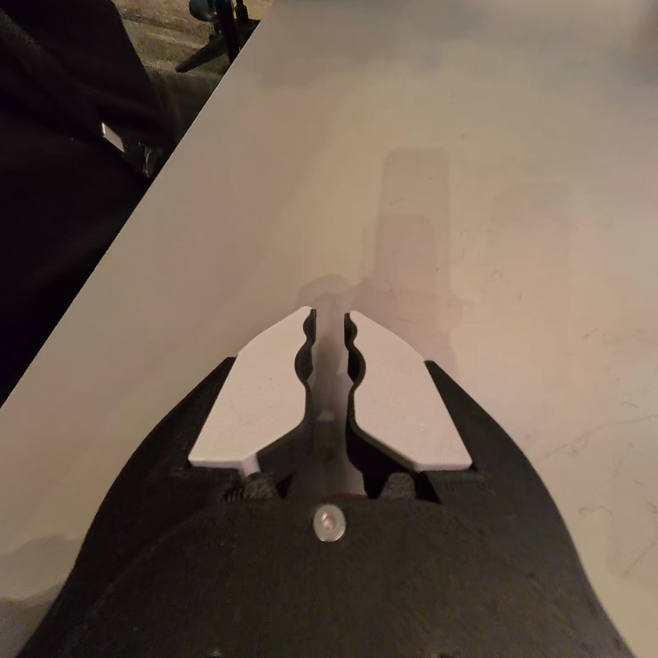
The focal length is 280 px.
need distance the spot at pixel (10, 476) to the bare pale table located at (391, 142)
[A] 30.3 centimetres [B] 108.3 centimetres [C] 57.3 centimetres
[A] 30.3 centimetres
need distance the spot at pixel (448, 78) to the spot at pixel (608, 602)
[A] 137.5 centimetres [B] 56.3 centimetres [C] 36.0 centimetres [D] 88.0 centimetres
[C] 36.0 centimetres
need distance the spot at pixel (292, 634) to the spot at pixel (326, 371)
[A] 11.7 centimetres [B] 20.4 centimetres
[A] 11.7 centimetres
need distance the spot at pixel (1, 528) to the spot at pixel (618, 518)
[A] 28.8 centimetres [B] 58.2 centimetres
[A] 28.8 centimetres
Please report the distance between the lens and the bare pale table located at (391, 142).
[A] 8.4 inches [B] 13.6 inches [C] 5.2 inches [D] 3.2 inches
[A] 8.4 inches
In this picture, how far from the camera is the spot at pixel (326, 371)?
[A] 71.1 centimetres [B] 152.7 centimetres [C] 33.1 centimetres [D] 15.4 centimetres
[D] 15.4 centimetres
